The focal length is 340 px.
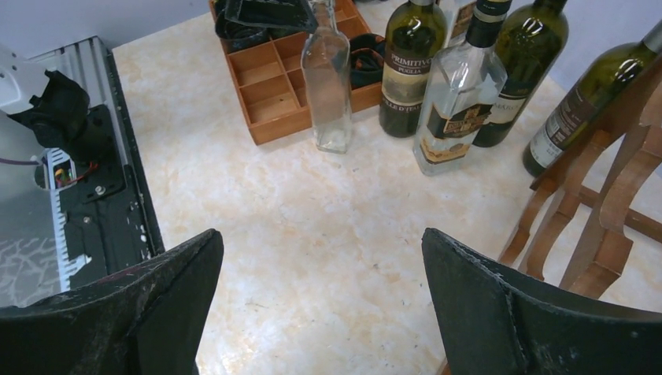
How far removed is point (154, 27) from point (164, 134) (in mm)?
340

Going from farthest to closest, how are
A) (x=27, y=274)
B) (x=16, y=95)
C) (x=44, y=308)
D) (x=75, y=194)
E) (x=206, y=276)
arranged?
(x=75, y=194) > (x=27, y=274) > (x=16, y=95) > (x=206, y=276) > (x=44, y=308)

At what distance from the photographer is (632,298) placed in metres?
0.427

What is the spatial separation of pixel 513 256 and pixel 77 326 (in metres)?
0.471

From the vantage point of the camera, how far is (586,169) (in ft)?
1.196

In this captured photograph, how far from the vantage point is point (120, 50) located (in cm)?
70.8

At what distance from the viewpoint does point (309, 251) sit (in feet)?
1.591

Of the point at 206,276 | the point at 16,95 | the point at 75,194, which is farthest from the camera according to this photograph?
the point at 75,194

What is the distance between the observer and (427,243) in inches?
5.65

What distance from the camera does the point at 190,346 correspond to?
113mm

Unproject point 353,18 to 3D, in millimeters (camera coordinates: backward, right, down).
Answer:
(-632, 41, -313)

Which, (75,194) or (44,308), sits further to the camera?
(75,194)

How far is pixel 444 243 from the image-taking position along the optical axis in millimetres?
124

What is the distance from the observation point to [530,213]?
46.6 centimetres

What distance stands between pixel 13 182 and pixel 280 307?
0.511 metres

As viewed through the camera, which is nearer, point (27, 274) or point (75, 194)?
point (27, 274)

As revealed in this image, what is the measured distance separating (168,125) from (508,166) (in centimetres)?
57.6

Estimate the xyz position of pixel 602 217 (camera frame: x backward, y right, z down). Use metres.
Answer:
(-0.230, 0.186, 0.020)

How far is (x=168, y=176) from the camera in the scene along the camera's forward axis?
558 millimetres

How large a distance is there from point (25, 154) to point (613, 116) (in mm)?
872

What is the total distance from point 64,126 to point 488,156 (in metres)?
0.627

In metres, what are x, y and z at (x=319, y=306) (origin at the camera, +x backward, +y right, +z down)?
(-0.451, -0.016, 0.157)

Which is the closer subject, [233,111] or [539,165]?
[539,165]
